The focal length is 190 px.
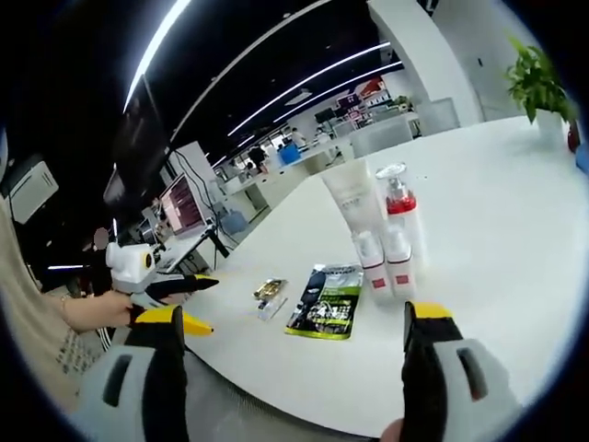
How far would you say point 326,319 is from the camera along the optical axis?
0.262 metres

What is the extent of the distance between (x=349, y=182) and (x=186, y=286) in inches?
11.97

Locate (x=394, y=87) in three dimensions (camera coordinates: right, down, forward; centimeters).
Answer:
(273.8, -360.1, 376.1)

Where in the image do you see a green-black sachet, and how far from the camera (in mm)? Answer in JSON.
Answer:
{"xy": [327, 302], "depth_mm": 291}

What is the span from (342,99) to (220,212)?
4.035 meters

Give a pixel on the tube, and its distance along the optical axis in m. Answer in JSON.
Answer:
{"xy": [353, 198], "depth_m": 0.226}

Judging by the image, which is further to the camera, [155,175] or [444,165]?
[155,175]

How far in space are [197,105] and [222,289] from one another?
387.4 centimetres

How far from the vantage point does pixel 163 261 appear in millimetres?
656

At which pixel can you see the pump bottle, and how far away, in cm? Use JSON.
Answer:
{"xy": [401, 210], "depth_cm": 19.5}

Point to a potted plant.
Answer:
[534,83]

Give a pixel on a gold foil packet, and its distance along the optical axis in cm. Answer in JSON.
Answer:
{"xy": [268, 288], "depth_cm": 41.3}

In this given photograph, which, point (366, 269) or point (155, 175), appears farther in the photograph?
point (155, 175)

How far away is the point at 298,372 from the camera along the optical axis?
0.653 feet

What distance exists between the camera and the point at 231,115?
4.267m

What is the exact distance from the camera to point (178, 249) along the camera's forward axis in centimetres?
69.4

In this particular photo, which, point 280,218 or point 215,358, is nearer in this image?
point 215,358

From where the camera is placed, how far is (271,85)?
362.6 cm

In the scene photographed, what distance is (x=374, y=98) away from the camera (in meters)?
4.231

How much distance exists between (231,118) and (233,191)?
2.224 m

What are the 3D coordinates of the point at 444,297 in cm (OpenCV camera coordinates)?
(19.8, 10.1, 17.9)

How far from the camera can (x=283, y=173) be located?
2.853 metres
